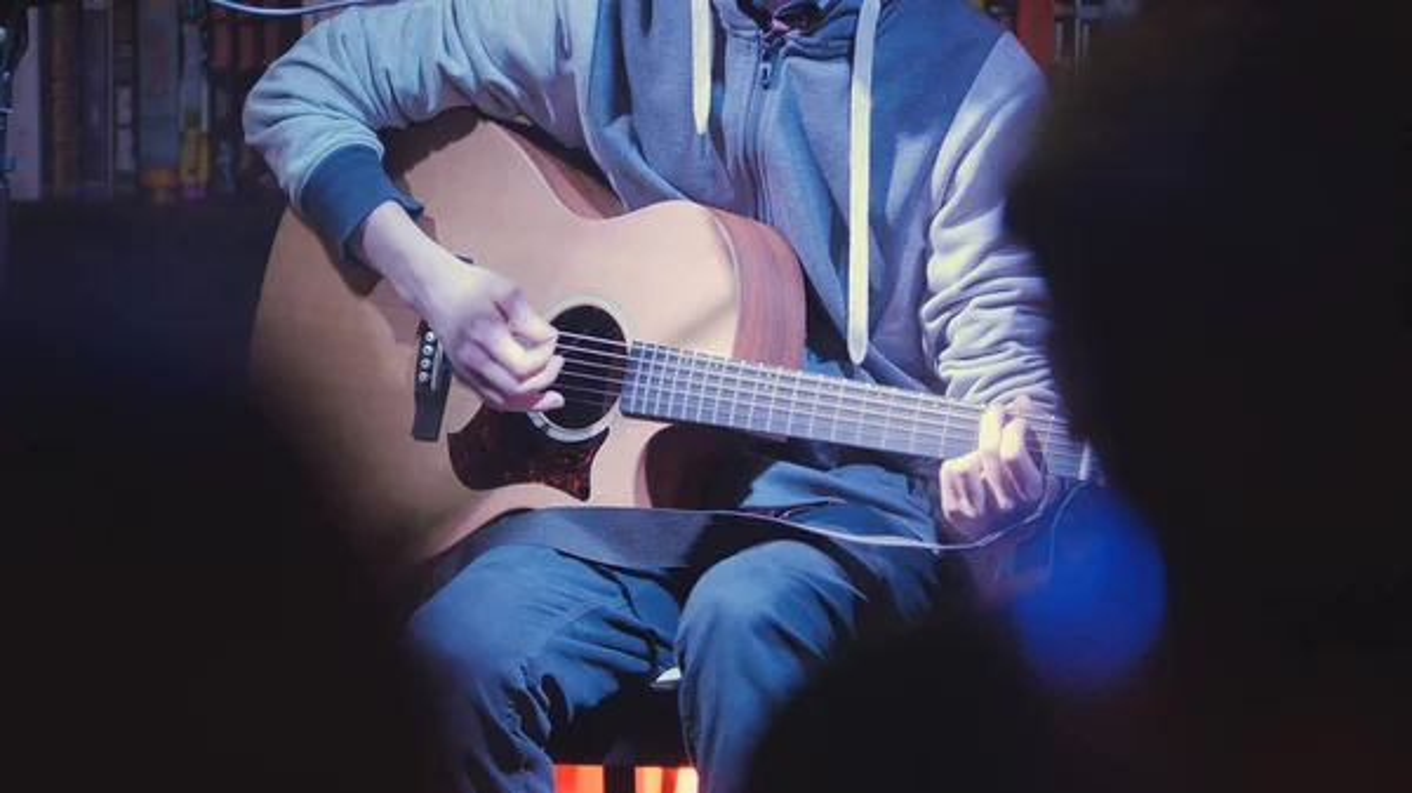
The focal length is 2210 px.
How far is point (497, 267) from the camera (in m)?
2.26
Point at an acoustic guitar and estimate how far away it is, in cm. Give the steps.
Position in the image: (620, 344)
Endpoints: (252, 344), (1086, 450)
Apparent size = sqrt((1086 - 252)^2 + (450 - 344)^2) = 841 px
Real size ≈ 84.9 cm
Distance from the camera = focal length * real size / apparent size = 2210 * 84.9 / 841 = 223.1 cm
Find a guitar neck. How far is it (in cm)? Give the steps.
Position in the image: (820, 410)
Endpoints: (627, 377), (1088, 452)
Apparent size = sqrt((1088 - 627)^2 + (452 - 377)^2) = 467 px
Real size ≈ 45.6 cm
Distance from the camera = focal length * real size / apparent size = 2210 * 45.6 / 467 = 215.8 cm
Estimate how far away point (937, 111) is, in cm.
217.0
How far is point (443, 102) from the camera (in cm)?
227.9
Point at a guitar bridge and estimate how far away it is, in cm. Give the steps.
Position in the image: (429, 384)
Endpoints: (429, 325), (429, 438)
Apparent size = 438 - 325 = 113 px
Real size ≈ 11.6 cm
Distance from the camera = focal length * real size / apparent size = 2210 * 11.6 / 113 = 226.9 cm
